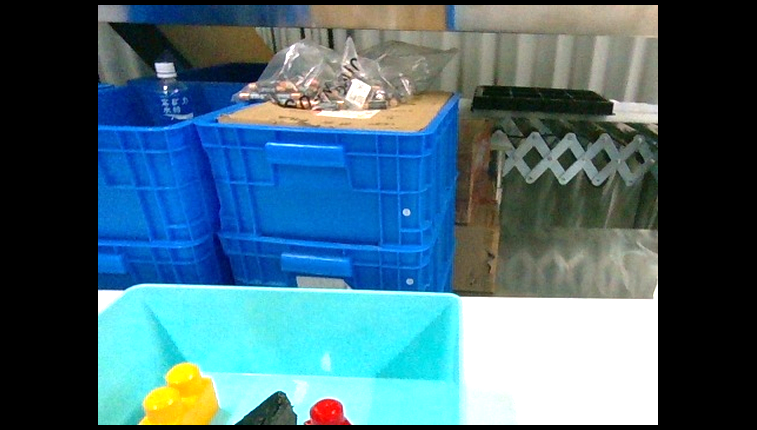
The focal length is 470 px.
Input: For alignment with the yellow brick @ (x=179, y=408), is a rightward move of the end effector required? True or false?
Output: False
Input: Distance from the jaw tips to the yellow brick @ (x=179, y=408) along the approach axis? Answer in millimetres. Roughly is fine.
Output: 199mm from the fingertips.
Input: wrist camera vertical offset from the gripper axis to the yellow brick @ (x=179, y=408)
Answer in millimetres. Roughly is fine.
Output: 205mm down in the wrist view.
